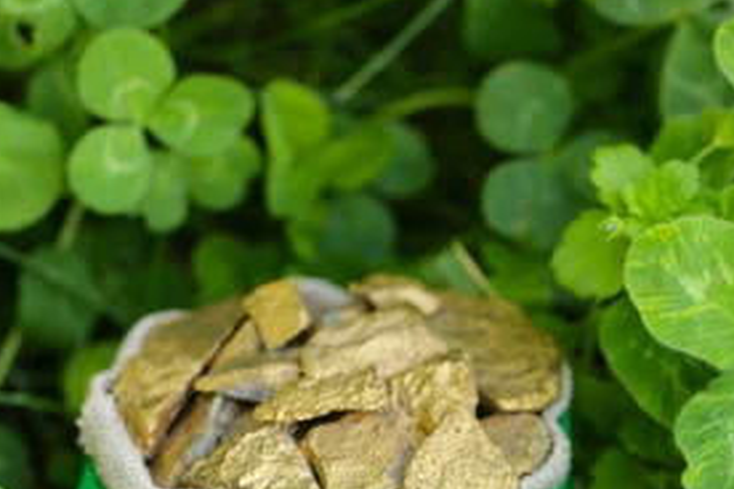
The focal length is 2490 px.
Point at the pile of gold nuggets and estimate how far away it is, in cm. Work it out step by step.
Location: (344, 399)
Opposite edges: (115, 399), (557, 394)
Size in pixels = √((557 − 115)² + (399 − 394)²) = 442 px
True size ≈ 6.9 cm
Distance from the camera = focal length × true size ÷ size in pixels = 2490 × 6.9 ÷ 442 = 38.9 cm
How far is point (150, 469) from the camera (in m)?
0.389
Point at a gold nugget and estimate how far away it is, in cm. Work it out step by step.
Location: (168, 370)
Opposite edges: (128, 429), (224, 301)
Size in pixels = √((224 − 128)² + (429 − 301)²) = 160 px
True size ≈ 2.5 cm
Distance from the camera = focal length × true size ÷ size in pixels = 2490 × 2.5 ÷ 160 = 38.9 cm
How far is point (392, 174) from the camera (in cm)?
49.4
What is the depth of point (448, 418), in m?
0.385
